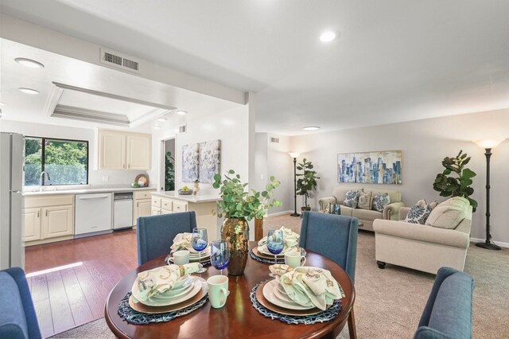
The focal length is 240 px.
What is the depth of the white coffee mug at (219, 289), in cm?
95.3
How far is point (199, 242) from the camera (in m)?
1.43
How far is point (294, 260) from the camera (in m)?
1.31
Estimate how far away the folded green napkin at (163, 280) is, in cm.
97.1
